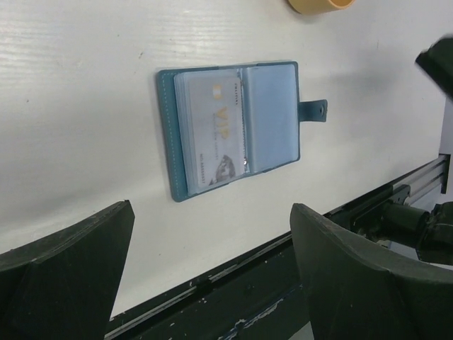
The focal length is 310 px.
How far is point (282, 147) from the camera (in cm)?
31.3
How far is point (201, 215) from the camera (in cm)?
27.7
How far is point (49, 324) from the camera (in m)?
0.079
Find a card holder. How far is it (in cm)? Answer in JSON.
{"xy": [233, 111], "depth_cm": 26.3}
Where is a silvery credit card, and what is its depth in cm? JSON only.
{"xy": [214, 92], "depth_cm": 24.7}
